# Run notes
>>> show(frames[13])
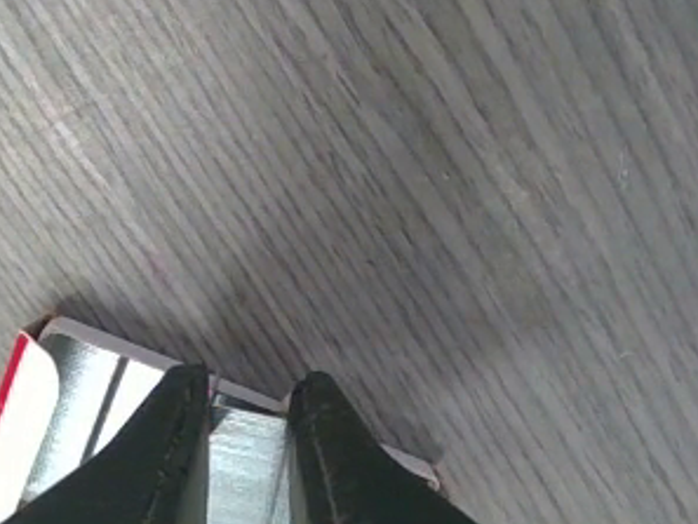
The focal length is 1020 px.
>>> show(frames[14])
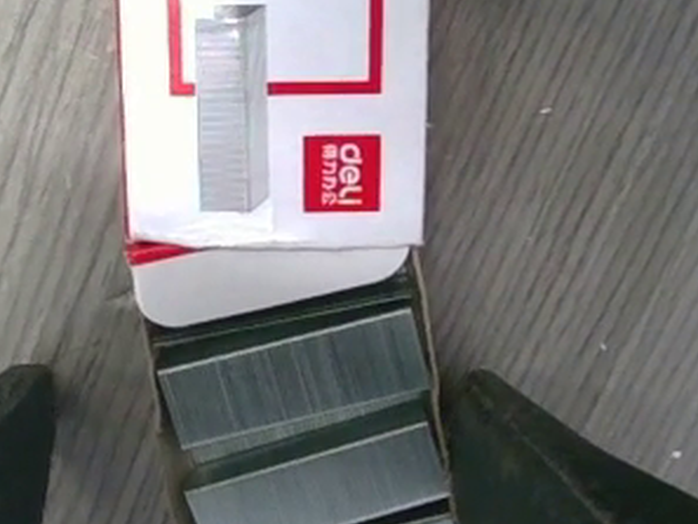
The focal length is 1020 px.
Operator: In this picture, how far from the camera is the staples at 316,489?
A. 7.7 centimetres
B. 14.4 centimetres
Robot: B. 14.4 centimetres
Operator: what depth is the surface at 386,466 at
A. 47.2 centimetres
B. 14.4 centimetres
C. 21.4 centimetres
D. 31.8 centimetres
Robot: B. 14.4 centimetres
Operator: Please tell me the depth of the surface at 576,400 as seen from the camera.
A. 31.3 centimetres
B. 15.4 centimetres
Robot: B. 15.4 centimetres
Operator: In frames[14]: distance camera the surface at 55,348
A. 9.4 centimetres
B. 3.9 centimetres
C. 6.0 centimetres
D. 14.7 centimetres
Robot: D. 14.7 centimetres
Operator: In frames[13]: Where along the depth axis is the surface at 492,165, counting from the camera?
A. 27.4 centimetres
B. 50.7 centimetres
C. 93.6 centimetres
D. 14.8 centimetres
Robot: D. 14.8 centimetres
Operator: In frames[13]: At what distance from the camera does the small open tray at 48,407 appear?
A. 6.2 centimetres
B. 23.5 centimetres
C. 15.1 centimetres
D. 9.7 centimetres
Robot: C. 15.1 centimetres
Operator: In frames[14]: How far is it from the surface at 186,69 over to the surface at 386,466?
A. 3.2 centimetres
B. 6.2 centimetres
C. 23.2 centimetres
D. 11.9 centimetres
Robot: B. 6.2 centimetres
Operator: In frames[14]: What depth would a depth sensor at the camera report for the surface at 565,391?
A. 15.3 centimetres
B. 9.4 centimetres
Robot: A. 15.3 centimetres
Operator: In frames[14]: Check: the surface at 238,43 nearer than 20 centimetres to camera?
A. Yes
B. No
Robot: A. Yes
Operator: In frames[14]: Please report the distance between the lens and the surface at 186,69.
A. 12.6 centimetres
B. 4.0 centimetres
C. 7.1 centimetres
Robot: A. 12.6 centimetres
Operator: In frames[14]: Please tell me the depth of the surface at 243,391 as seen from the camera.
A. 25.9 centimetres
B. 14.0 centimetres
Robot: B. 14.0 centimetres
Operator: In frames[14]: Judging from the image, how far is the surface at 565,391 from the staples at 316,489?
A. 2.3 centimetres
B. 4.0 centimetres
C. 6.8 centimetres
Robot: B. 4.0 centimetres
